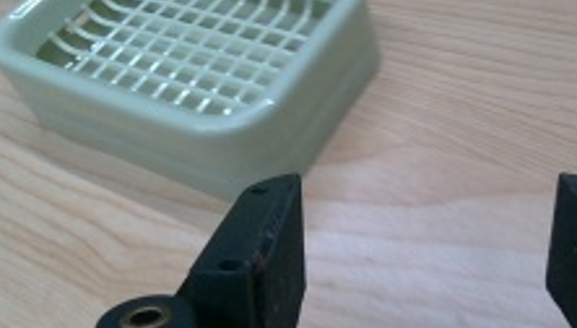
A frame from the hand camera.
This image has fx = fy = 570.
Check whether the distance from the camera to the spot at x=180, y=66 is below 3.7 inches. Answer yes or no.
No.
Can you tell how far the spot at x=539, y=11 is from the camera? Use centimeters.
20.5 centimeters.
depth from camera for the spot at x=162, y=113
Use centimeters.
17.2 centimeters.
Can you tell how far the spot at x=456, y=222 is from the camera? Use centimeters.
16.0 centimeters.
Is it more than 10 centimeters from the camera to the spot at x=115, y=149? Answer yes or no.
Yes.
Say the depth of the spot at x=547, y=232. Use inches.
5.9 inches.
